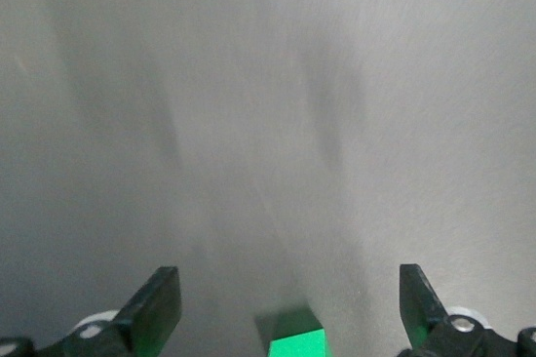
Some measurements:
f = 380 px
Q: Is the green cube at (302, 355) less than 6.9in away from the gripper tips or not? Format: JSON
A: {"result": true}
